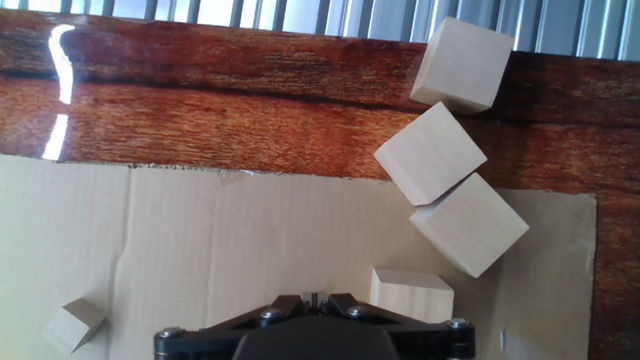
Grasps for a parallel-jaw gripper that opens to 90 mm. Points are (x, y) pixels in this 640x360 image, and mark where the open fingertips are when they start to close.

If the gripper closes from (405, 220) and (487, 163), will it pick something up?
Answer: Yes

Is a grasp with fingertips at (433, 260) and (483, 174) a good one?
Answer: Yes

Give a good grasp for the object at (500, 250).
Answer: [[396, 196], [497, 186]]

